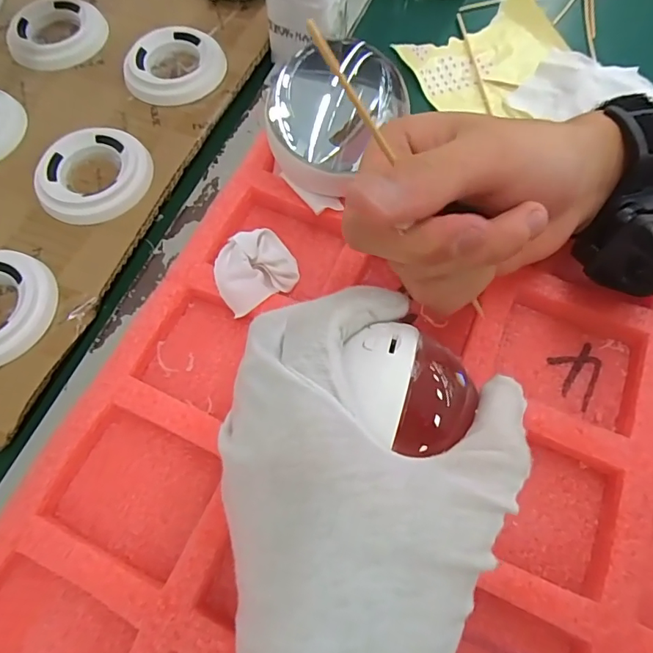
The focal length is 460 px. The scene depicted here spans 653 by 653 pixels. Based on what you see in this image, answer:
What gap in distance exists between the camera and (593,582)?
193mm

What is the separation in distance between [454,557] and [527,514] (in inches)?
3.75

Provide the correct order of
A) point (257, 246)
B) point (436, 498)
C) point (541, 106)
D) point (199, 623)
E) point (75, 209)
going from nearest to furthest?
point (436, 498), point (199, 623), point (257, 246), point (75, 209), point (541, 106)

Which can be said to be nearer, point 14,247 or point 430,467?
point 430,467

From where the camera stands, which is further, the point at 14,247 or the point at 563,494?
the point at 14,247

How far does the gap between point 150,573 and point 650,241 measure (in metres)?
0.252

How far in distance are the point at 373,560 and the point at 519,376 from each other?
143 millimetres

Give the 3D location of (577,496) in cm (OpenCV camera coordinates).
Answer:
(11.5, 7.7, 20.9)

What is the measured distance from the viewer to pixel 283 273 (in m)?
0.250

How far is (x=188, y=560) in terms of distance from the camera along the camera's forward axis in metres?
0.188

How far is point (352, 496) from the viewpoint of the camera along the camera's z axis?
128mm

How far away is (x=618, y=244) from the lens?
200 millimetres

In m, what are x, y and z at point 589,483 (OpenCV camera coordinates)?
(0.121, 0.072, 0.211)

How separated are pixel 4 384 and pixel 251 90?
0.828 feet

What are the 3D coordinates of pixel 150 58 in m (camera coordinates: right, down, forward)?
(-0.128, -0.196, 0.335)

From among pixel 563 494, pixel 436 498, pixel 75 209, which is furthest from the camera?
pixel 75 209

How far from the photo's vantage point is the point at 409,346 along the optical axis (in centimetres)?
16.2

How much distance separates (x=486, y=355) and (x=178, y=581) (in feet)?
0.549

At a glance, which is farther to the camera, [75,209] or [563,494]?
[75,209]

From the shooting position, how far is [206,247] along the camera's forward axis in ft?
0.814

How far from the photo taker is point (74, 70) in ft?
1.107

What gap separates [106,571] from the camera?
0.605 ft

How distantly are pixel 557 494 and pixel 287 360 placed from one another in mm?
150
